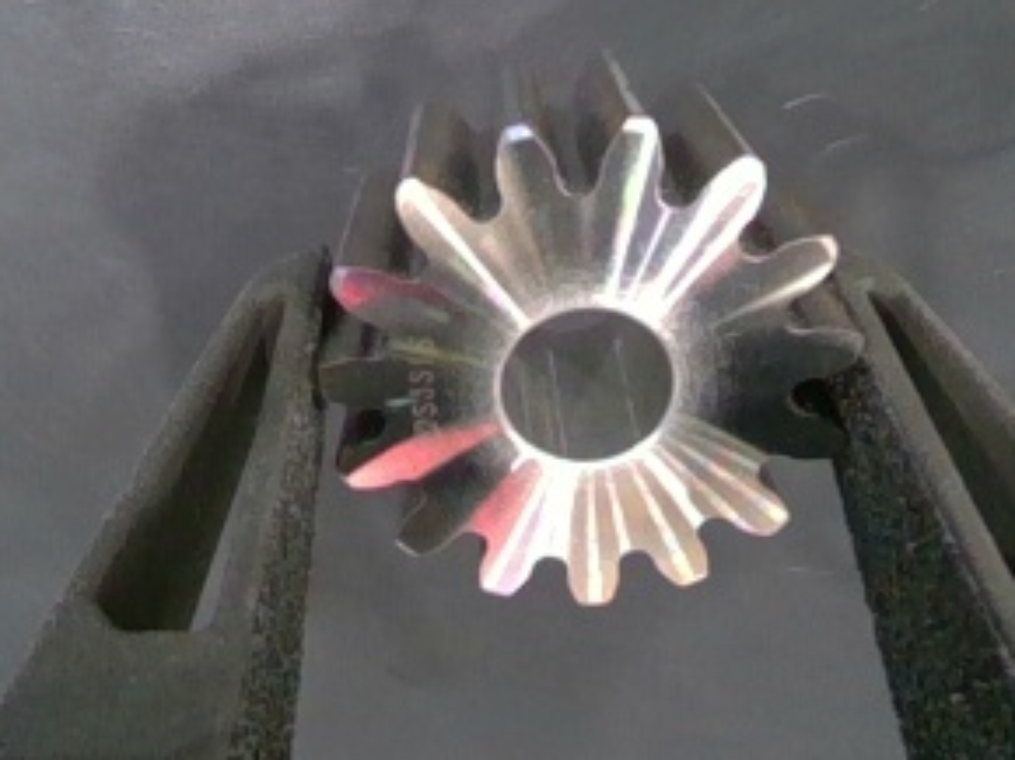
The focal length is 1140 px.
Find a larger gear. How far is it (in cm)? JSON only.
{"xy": [533, 327], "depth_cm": 10.4}
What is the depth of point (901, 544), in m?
0.091
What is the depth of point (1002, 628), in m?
0.075
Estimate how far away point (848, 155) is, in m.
0.168
